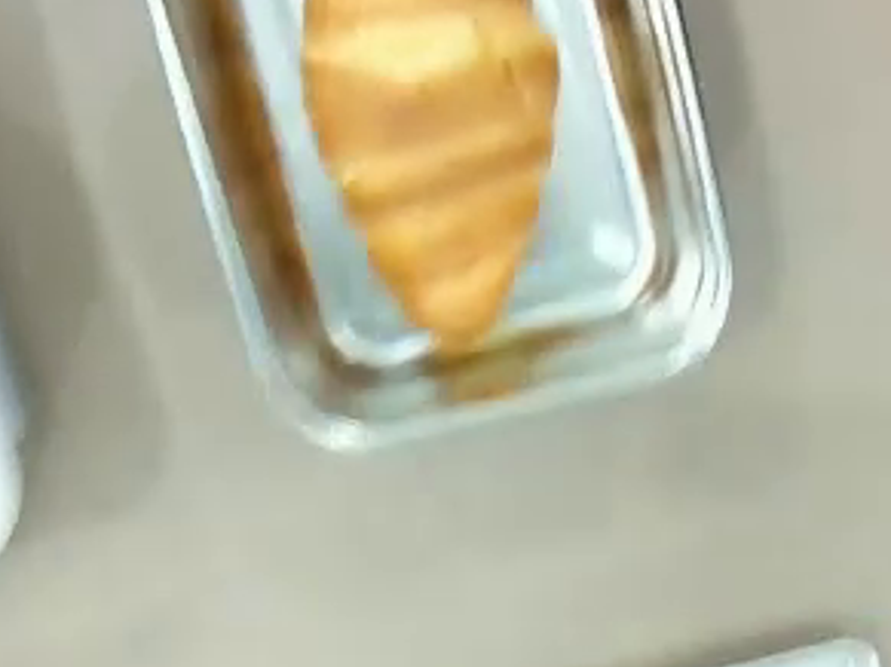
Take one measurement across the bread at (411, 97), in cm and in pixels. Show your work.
True span ≈ 6.8 cm
Edges: (304, 97), (558, 97)
Span in pixels = 558 - 304 = 254 px
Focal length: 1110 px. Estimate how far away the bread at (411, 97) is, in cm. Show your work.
Distance = focal length · true span / span in pixels = 1110 · 6.8 / 254 = 29.7 cm
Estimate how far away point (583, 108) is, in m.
0.320
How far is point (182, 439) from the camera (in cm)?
35.3
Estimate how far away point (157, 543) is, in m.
0.364
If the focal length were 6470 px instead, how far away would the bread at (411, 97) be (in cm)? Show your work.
Distance = focal length · true span / span in pixels = 6470 · 6.8 / 254 = 173.2 cm
